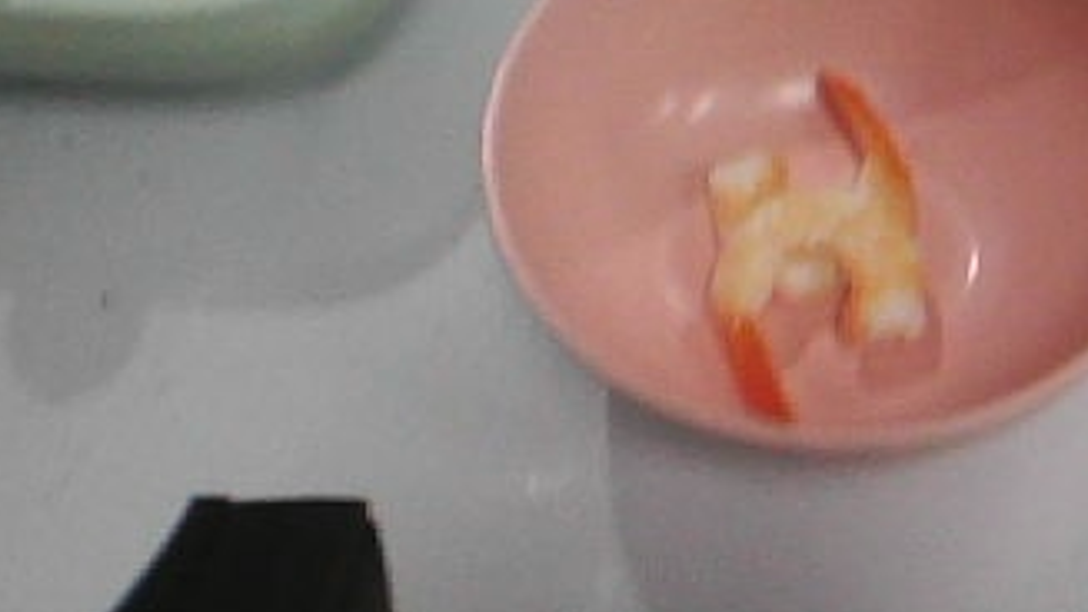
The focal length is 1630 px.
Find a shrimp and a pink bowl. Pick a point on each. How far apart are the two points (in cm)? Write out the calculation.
Shrimp: at (790, 241), depth ~ 34.1 cm
Pink bowl: at (1009, 51), depth ~ 35.2 cm
Offset across the image ~ 6.2 cm
Depth offset = 35.2 - 34.1 = 1.1 cm
Distance = sqrt(offset across the image**2 + depth offset**2) = sqrt(6.2**2 + 1.1**2) = 6.3 cm
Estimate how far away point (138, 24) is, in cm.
34.0
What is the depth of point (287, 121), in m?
0.391
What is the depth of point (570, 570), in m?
0.329
